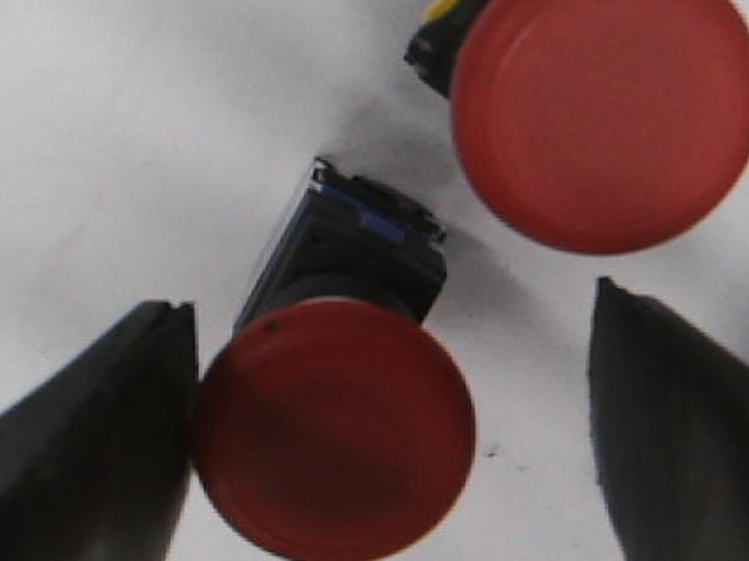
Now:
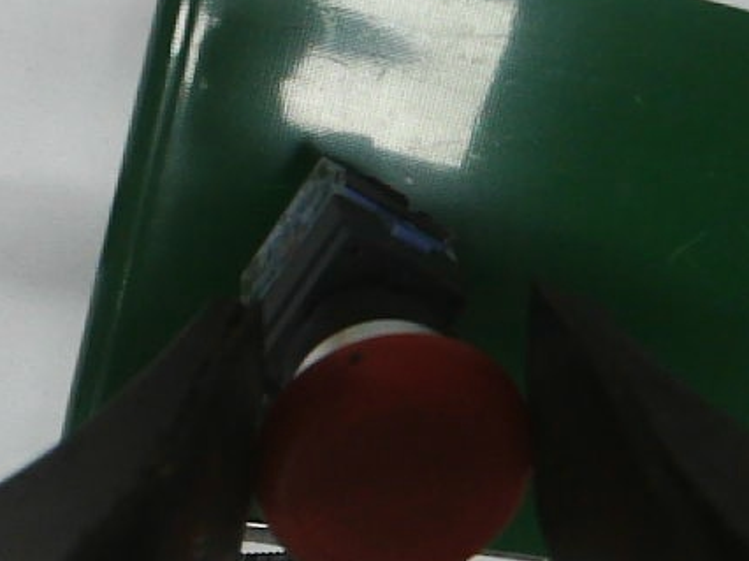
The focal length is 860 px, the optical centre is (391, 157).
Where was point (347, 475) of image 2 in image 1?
moved
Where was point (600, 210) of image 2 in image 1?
out of view
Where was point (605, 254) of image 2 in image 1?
out of view
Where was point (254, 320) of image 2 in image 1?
on the gripper
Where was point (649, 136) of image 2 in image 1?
out of view
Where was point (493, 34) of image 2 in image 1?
out of view
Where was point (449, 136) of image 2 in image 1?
out of view
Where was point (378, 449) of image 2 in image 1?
moved
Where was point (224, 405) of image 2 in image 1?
on the gripper
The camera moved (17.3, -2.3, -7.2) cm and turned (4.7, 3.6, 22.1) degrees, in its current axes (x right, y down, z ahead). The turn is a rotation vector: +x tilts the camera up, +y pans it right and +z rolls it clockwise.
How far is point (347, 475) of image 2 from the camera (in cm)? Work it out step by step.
Match in image 1: it moved, so can't triangulate
Depth by eye ≈ 11.4 cm
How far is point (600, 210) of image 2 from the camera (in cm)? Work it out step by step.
Match in image 1: out of view, so can't triangulate
Depth by eye ≈ 21.7 cm
